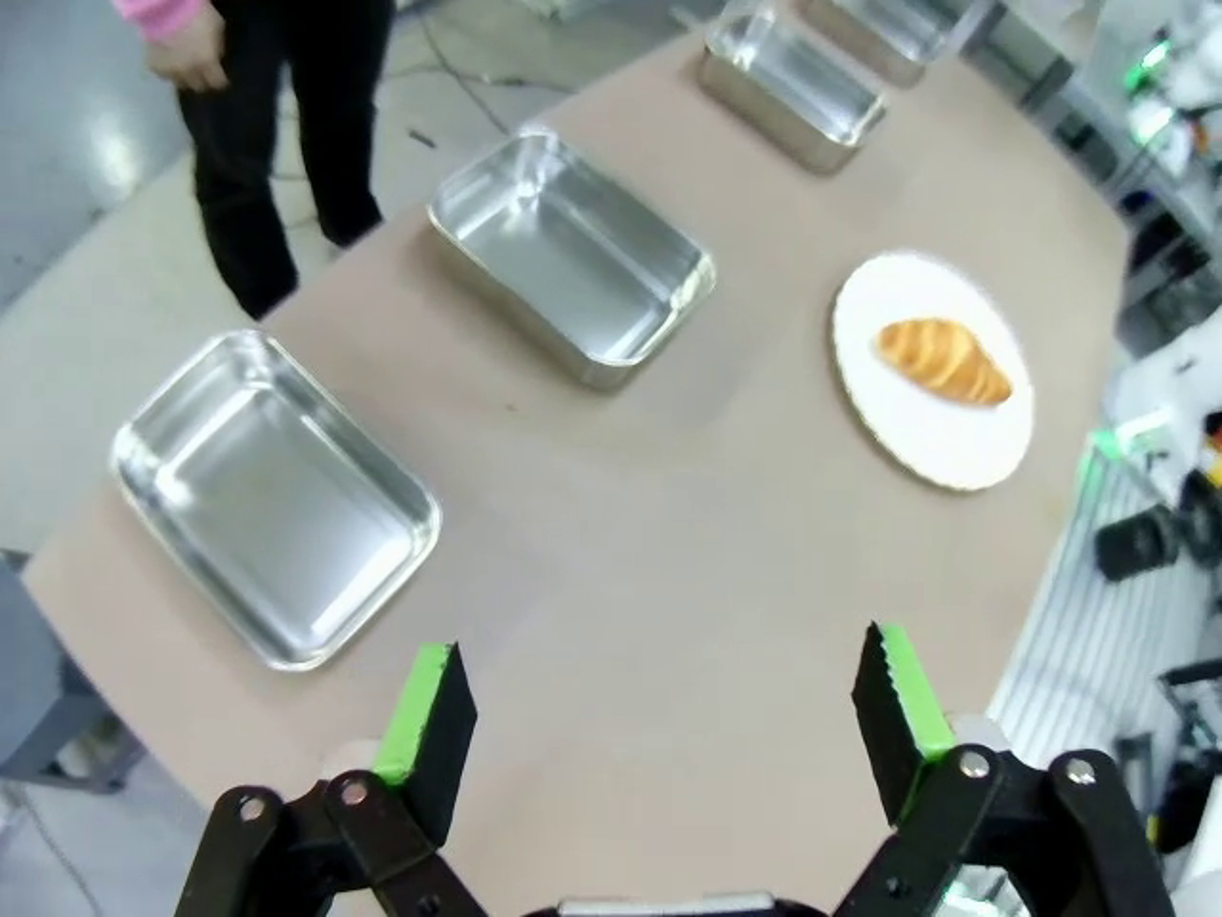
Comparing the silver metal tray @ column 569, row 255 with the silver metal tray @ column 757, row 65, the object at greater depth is the silver metal tray @ column 757, row 65.
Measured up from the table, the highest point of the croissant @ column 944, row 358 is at 0.046 metres.
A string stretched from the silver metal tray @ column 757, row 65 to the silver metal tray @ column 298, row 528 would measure 0.637 metres.
